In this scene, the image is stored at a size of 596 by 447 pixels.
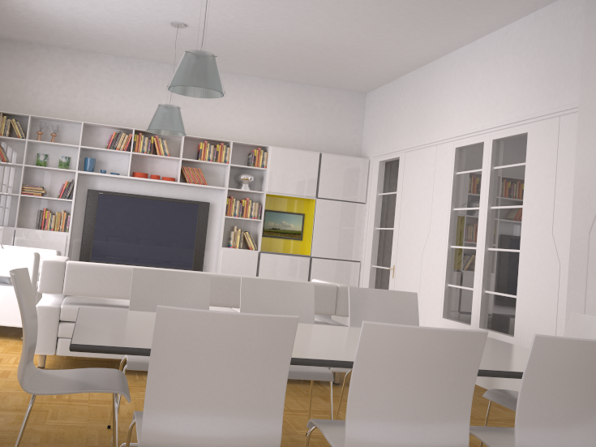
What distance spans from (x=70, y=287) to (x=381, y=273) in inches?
216

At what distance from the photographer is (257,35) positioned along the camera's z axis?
8149mm

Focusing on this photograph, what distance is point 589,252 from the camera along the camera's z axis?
539cm

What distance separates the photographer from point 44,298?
5.99 metres

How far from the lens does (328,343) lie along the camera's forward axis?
133 inches

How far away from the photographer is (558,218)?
19.8 feet

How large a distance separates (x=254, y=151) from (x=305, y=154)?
72cm

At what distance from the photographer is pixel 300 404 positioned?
212 inches

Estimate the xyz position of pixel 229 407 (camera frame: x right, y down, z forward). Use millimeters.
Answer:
(-227, 608, 2418)

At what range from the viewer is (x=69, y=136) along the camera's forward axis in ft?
31.2

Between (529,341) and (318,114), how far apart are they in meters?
5.25

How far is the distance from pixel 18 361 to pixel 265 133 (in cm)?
543

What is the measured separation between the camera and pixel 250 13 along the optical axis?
736cm

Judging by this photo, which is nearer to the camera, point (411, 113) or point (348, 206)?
point (411, 113)

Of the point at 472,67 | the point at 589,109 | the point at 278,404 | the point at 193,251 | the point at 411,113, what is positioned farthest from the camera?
the point at 193,251

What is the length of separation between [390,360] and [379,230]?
7659 millimetres

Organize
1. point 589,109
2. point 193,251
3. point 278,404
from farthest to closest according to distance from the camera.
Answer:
point 193,251, point 589,109, point 278,404

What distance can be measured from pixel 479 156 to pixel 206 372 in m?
5.64

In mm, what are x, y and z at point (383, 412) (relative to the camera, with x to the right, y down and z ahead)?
(298, 656, 2569)

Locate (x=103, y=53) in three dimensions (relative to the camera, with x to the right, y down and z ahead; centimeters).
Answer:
(-268, -233, 969)

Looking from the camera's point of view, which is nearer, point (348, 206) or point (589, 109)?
point (589, 109)

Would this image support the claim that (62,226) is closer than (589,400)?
No

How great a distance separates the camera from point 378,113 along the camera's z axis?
10.2 m
